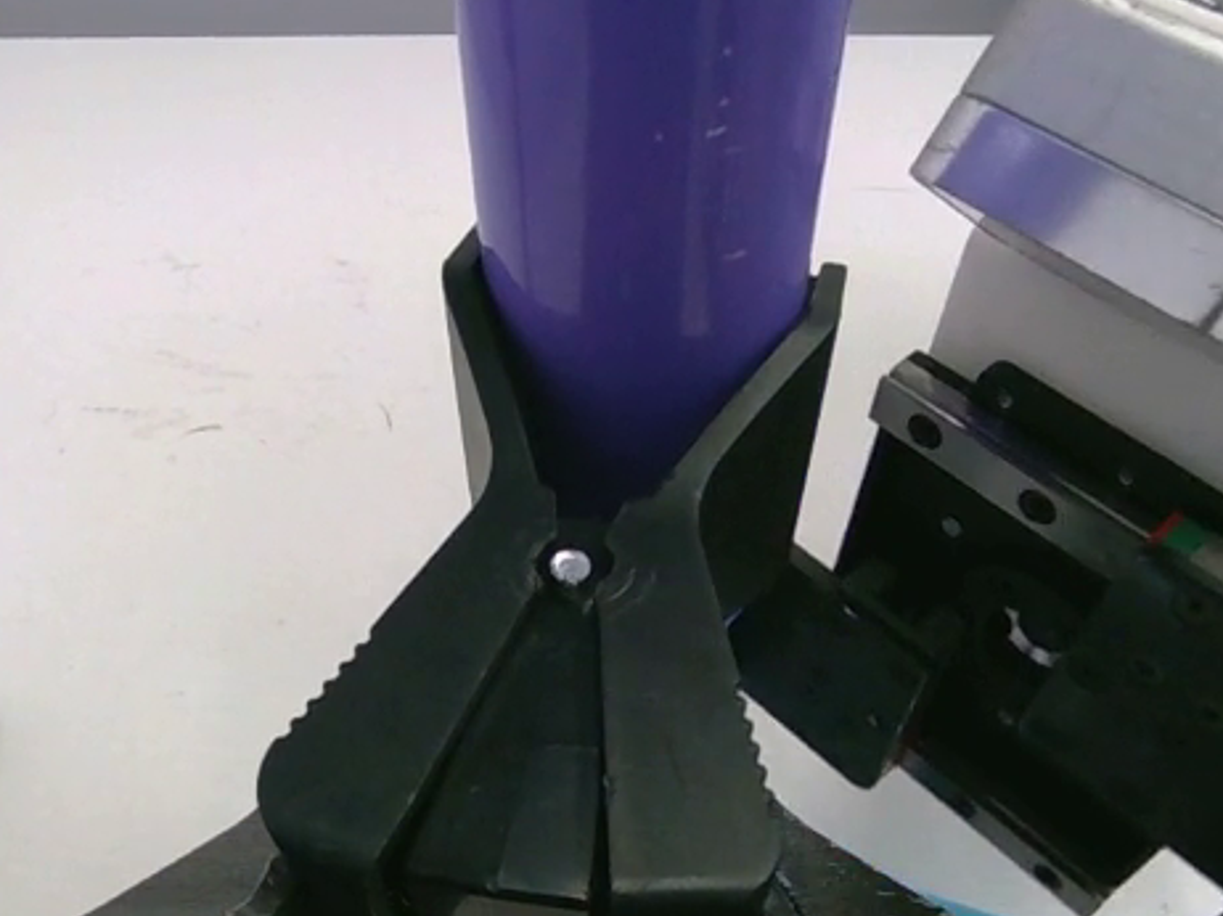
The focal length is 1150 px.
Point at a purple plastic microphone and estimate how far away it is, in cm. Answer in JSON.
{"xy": [644, 75], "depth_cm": 9.9}
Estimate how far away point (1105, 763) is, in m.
0.175
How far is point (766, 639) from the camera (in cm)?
22.4
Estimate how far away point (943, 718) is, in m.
0.218
